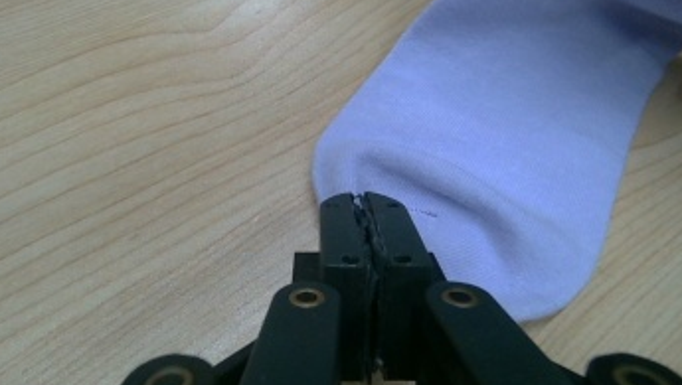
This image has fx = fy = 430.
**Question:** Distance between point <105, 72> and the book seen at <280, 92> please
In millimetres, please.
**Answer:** No book in this image.

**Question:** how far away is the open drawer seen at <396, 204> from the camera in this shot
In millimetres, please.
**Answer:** Not in frame.

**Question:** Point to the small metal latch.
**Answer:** Small metal latch not found.

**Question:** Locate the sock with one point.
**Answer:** <507, 137>

